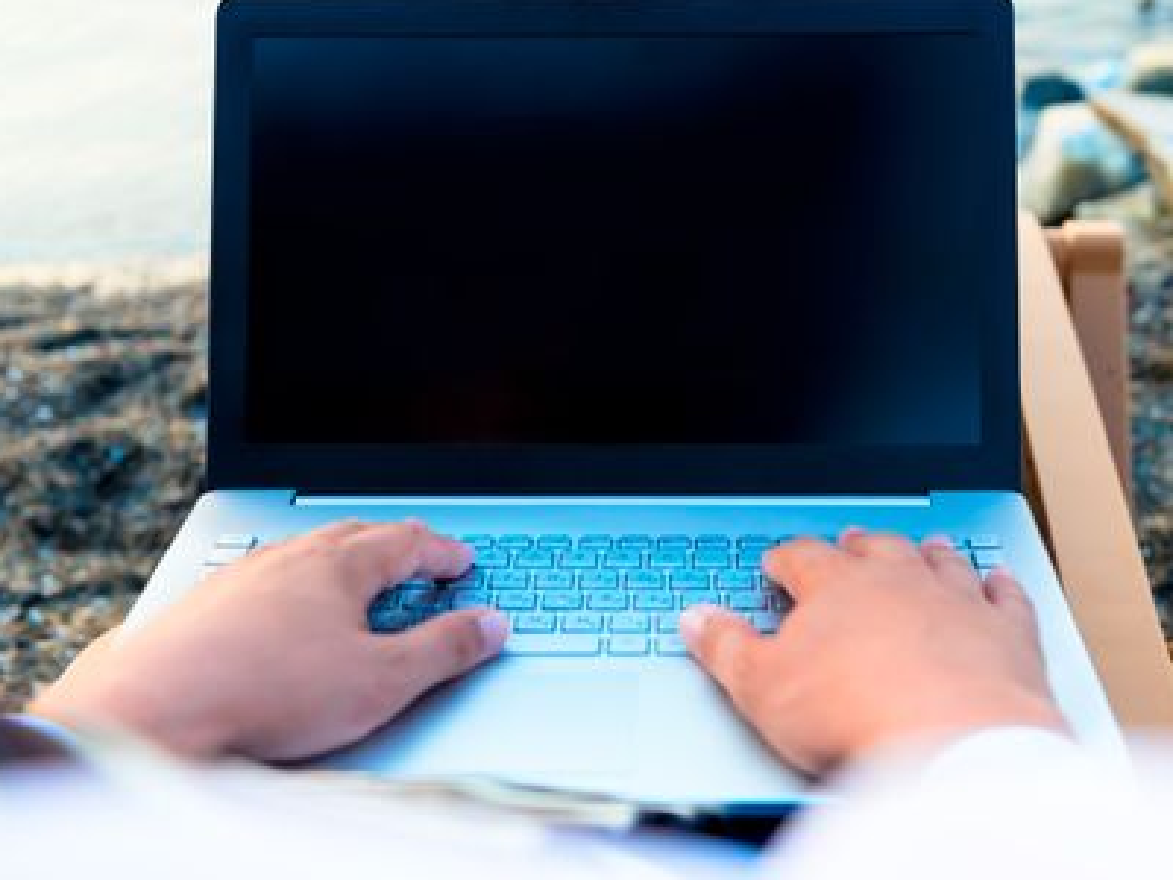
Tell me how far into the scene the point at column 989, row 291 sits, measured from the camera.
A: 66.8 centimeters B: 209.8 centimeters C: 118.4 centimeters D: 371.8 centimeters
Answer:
C: 118.4 centimeters
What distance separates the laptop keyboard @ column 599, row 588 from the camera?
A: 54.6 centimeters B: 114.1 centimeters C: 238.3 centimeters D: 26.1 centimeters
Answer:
B: 114.1 centimeters
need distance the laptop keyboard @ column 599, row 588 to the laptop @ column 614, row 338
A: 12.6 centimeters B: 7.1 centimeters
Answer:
A: 12.6 centimeters
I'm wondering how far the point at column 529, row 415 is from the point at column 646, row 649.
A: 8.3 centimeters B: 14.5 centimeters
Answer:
B: 14.5 centimeters
